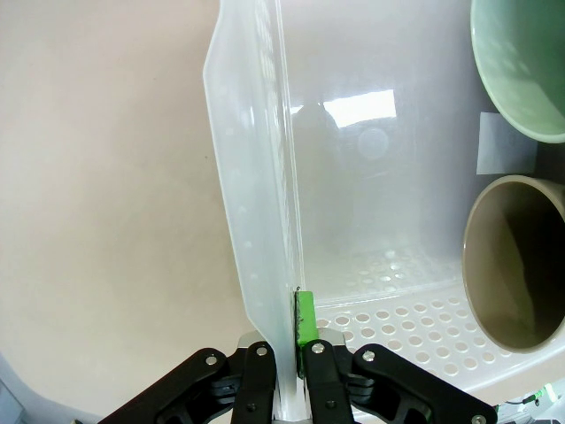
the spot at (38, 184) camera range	8.0 in
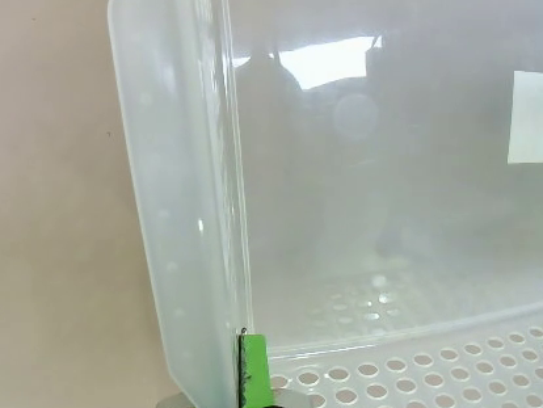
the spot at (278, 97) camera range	7.0 in
